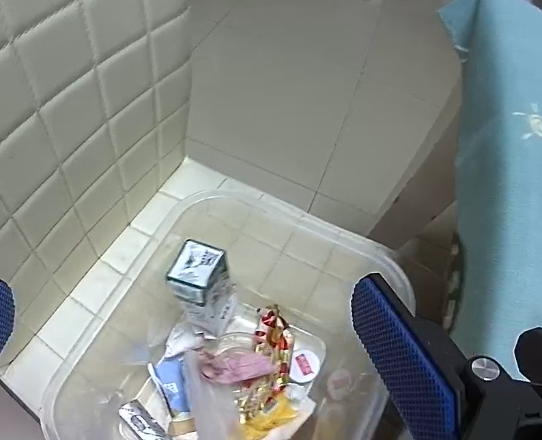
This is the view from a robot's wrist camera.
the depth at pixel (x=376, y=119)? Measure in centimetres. 136.4cm
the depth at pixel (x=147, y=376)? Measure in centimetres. 41.1cm
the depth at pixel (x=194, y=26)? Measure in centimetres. 147.8cm
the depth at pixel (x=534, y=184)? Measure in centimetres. 23.9cm
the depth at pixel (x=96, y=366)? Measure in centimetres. 30.9cm
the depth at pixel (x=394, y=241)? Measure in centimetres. 75.9cm
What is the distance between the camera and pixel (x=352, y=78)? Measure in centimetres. 145.8cm
